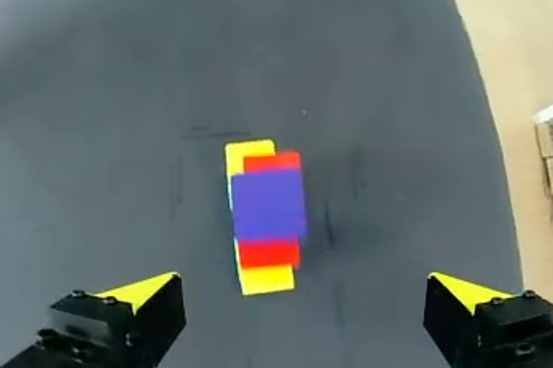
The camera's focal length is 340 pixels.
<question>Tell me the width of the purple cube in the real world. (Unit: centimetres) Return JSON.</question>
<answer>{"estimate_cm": 3.6}</answer>
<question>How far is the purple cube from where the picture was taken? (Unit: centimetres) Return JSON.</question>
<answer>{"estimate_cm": 17.2}</answer>
